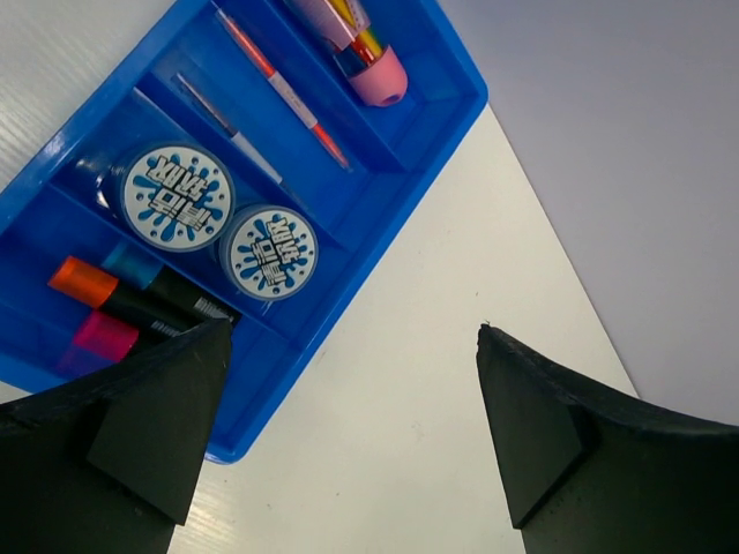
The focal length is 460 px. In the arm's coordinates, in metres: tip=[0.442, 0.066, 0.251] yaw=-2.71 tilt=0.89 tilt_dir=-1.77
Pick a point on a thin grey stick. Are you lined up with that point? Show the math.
Thin grey stick: pixel (225, 121)
Going straight down, the gripper lands at: (193, 256)
Error right in the image ≈ 0.036 m
Error up in the image ≈ 0.092 m
Image right, in the arm's axes = (cos(yaw), sin(yaw)) = (cos(-2.71), sin(-2.71)) = (-0.908, -0.418)
Image up, in the arm's axes = (-sin(yaw), cos(yaw)) = (0.418, -0.908)
Move = error right × image right + error up × image up = 0.036 × (-0.908, -0.418) + 0.092 × (0.418, -0.908) = (0.006, -0.099) m
Target = tip + move = (0.442, 0.066) + (0.006, -0.099) = (0.448, -0.033) m
Distance to move = √(0.006² + (-0.099)²) = 0.099 m
Lined up (within 0.02 m)? 0.099 ≥ 0.02, so no
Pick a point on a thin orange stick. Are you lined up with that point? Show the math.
Thin orange stick: pixel (277, 87)
Going straight down, the gripper lands at: (193, 256)
Error right in the image ≈ 0.077 m
Error up in the image ≈ 0.121 m
Image right, in the arm's axes = (cos(yaw), sin(yaw)) = (cos(-2.71), sin(-2.71)) = (-0.908, -0.418)
Image up, in the arm's axes = (-sin(yaw), cos(yaw)) = (0.418, -0.908)
Move = error right × image right + error up × image up = 0.077 × (-0.908, -0.418) + 0.121 × (0.418, -0.908) = (-0.019, -0.142) m
Target = tip + move = (0.442, 0.066) + (-0.019, -0.142) = (0.423, -0.076) m
Distance to move = √((-0.019)² + (-0.142)²) = 0.143 m
Lined up (within 0.02 m)? 0.143 ≥ 0.02, so no
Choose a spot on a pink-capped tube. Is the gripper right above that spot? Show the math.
Pink-capped tube: pixel (374, 69)
Going straight down, the gripper lands at: (193, 256)
Error right in the image ≈ 0.141 m
Error up in the image ≈ 0.136 m
Image right, in the arm's axes = (cos(yaw), sin(yaw)) = (cos(-2.71), sin(-2.71)) = (-0.908, -0.418)
Image up, in the arm's axes = (-sin(yaw), cos(yaw)) = (0.418, -0.908)
Move = error right × image right + error up × image up = 0.141 × (-0.908, -0.418) + 0.136 × (0.418, -0.908) = (-0.071, -0.182) m
Target = tip + move = (0.442, 0.066) + (-0.071, -0.182) = (0.371, -0.116) m
Distance to move = √((-0.071)² + (-0.182)²) = 0.195 m
Lined up (within 0.02 m)? 0.195 ≥ 0.02, so no
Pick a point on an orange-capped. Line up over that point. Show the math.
Orange-capped: pixel (81, 281)
Going straight down, the gripper lands at: (193, 256)
Error right in the image ≈ -0.065 m
Error up in the image ≈ -0.013 m
Image right, in the arm's axes = (cos(yaw), sin(yaw)) = (cos(-2.71), sin(-2.71)) = (-0.908, -0.418)
Image up, in the arm's axes = (-sin(yaw), cos(yaw)) = (0.418, -0.908)
Move = error right × image right + error up × image up = -0.065 × (-0.908, -0.418) + (-0.013) × (0.418, -0.908) = (0.054, 0.039) m
Target = tip + move = (0.442, 0.066) + (0.054, 0.039) = (0.496, 0.105) m
Distance to move = √(0.054² + 0.039²) = 0.067 m
Lined up before the move (within 0.02 m)? 0.067 ≥ 0.02, so no
